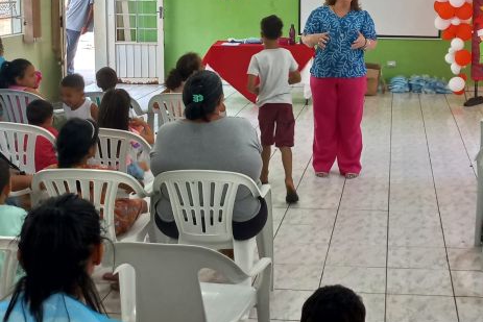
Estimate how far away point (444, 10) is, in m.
9.266
